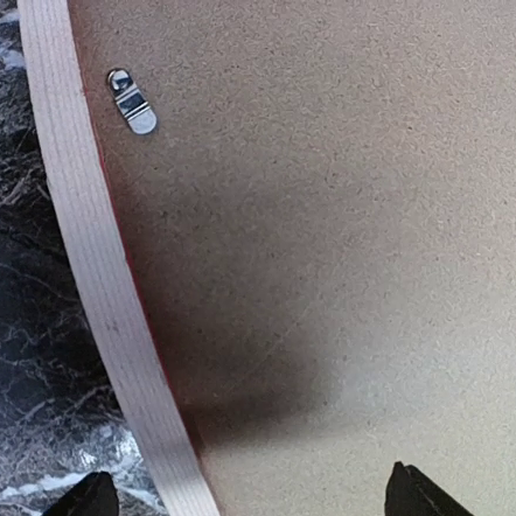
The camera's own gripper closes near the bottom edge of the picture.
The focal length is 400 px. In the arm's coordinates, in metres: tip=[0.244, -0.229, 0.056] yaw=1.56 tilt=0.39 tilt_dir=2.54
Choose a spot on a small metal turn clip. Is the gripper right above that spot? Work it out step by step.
Small metal turn clip: pixel (132, 104)
Spot straight below the gripper: (231, 442)
Error right in the image ≈ -0.026 m
Error up in the image ≈ 0.106 m
Image right, in the arm's axes = (cos(yaw), sin(yaw)) = (cos(1.56), sin(1.56)) = (0.011, 1.000)
Image up, in the arm's axes = (-sin(yaw), cos(yaw)) = (-1.000, 0.011)
Move = error right · image right + error up · image up = -0.026 · (0.011, 1.000) + 0.106 · (-1.000, 0.011) = (-0.106, -0.025) m
New position = tip + move = (0.244, -0.229) + (-0.106, -0.025) = (0.138, -0.254) m
Length of the move = √((-0.106)² + (-0.025)²) = 0.109 m
Lined up (within 0.02 m)? 0.109 ≥ 0.02, so no
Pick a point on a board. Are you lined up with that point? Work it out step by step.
Board: pixel (368, 210)
Spot straight below the gripper: (231, 442)
Error right in the image ≈ 0.046 m
Error up in the image ≈ 0.073 m
Image right, in the arm's axes = (cos(yaw), sin(yaw)) = (cos(1.56), sin(1.56)) = (0.011, 1.000)
Image up, in the arm's axes = (-sin(yaw), cos(yaw)) = (-1.000, 0.011)
Move = error right · image right + error up · image up = 0.046 · (0.011, 1.000) + 0.073 · (-1.000, 0.011) = (-0.072, 0.047) m
New position = tip + move = (0.244, -0.229) + (-0.072, 0.047) = (0.172, -0.182) m
Length of the move = √((-0.072)² + 0.047²) = 0.086 m
Lined up (within 0.02 m)? 0.086 ≥ 0.02, so no
